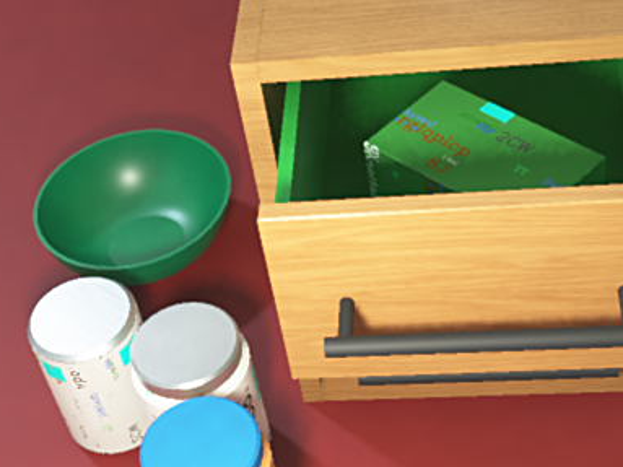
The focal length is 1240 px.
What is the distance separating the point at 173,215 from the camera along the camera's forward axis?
1.03 m

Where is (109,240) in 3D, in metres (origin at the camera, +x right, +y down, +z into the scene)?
(-0.166, 0.005, 1.017)

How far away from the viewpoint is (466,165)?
68.9 centimetres

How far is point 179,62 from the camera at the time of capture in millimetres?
1182

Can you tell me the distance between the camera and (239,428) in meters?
0.70

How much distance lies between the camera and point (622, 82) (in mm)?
820

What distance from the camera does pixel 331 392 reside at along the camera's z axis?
2.796ft

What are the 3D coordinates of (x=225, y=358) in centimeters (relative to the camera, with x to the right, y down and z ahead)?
(-5.3, 7.7, 76.6)

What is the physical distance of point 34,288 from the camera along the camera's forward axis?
99.4cm

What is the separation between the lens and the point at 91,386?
0.81 m

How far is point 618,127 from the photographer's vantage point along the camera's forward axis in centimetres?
80.2
